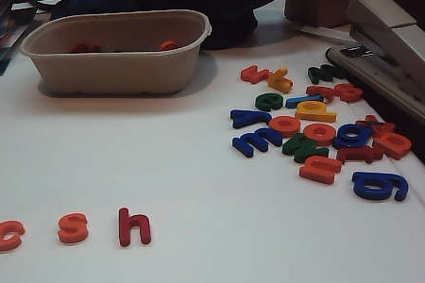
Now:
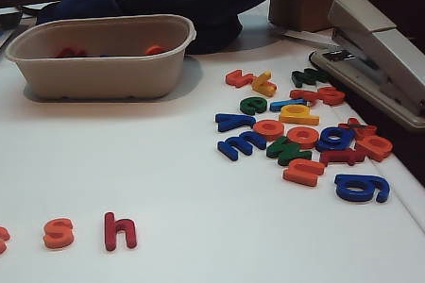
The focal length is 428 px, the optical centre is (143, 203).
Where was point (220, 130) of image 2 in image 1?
[235, 126]
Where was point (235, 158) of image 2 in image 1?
[250, 155]
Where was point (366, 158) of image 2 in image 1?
[385, 156]
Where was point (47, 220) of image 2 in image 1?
[62, 215]
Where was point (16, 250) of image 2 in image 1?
[31, 244]
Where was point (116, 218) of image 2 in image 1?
[131, 214]
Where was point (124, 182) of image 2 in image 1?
[138, 178]
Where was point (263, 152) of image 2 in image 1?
[279, 149]
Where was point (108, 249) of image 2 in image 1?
[122, 245]
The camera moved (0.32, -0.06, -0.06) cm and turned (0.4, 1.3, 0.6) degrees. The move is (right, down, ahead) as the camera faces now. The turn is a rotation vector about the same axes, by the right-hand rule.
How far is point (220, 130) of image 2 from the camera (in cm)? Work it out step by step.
In image 1: (235, 126)
Lens distortion: small
With the camera's turn undone = (235, 126) rotated by (-0.4, -1.3, -0.6) degrees = (224, 129)
Parallax in x = 224 - 220 = 4 px, too small to triangulate
Depth ≈ 36.6 cm
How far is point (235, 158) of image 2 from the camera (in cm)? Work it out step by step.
In image 1: (250, 155)
Lens distortion: small
With the camera's turn undone = (250, 155) rotated by (-0.4, -1.3, -0.6) degrees = (239, 157)
Parallax in x = 239 - 235 = 4 px, too small to triangulate
Depth ≈ 33.2 cm
